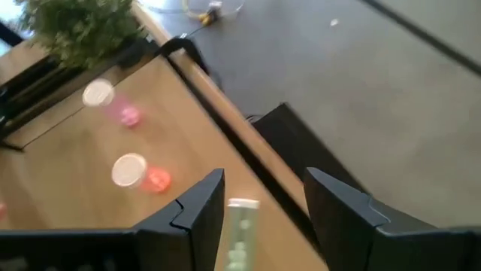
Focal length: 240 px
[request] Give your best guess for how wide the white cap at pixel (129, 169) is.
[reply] The physical width of the white cap at pixel (129, 169) comes out to 28 mm.
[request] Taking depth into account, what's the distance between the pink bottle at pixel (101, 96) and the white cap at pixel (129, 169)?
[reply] The pink bottle at pixel (101, 96) and the white cap at pixel (129, 169) sit about 80 mm from each other.
